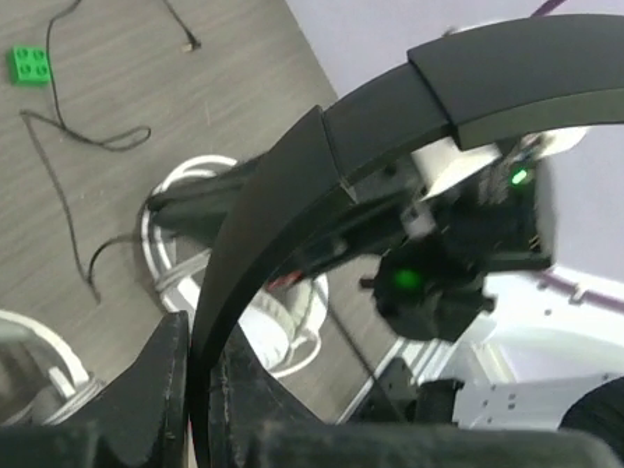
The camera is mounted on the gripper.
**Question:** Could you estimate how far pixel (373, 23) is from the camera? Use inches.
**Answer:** Somewhere near 33.0 in.

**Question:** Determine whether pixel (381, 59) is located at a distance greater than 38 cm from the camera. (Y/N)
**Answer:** Y

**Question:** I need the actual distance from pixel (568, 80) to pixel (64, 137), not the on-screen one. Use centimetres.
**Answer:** Looks like 54.9 cm.

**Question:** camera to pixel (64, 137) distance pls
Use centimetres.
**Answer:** It's about 55.6 cm away.

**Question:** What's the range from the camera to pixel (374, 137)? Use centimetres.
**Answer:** Roughly 9.0 cm from the viewpoint.

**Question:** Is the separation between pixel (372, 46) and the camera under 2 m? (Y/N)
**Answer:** Y

